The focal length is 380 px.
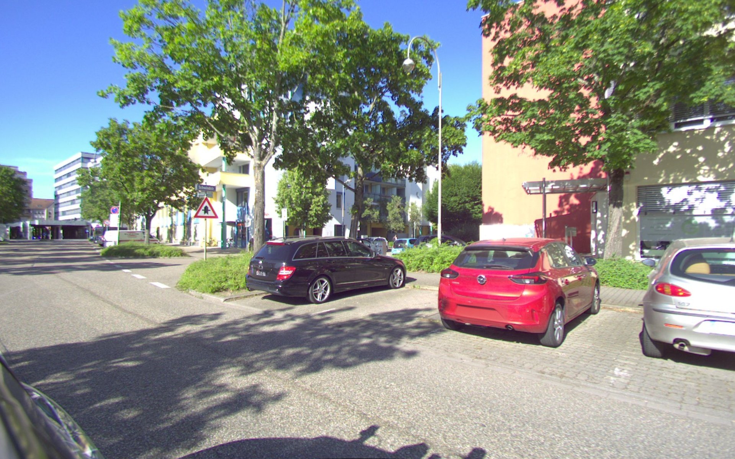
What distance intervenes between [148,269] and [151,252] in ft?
36.3

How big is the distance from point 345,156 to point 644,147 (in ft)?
39.9

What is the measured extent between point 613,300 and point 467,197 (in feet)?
64.7

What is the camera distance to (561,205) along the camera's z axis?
20.9 meters

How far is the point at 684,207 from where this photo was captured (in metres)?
13.1

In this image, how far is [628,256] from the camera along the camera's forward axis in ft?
33.4

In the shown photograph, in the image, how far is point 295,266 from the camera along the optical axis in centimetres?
782

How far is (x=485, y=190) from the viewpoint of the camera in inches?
935

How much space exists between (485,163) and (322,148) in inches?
455

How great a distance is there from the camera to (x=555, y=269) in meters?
5.22

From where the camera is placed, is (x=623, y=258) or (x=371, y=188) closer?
(x=623, y=258)

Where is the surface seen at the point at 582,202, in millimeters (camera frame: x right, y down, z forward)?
(11685, -1325, 20212)

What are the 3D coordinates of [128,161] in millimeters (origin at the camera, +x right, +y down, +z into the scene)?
(-16370, -4508, 26762)

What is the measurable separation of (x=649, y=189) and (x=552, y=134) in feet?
17.1

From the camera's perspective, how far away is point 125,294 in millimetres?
9568

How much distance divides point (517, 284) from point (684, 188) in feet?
40.2

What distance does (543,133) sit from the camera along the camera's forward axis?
11.8 m

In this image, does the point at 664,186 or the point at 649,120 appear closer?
the point at 649,120

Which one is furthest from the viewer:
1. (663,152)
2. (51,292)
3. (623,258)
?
(663,152)

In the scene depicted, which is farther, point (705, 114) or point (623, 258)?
point (705, 114)

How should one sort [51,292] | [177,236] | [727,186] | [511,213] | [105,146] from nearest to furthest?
[51,292]
[727,186]
[511,213]
[105,146]
[177,236]

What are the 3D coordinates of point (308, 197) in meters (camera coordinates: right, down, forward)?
(-4.57, -2.60, 32.78)

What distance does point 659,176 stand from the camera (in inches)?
526
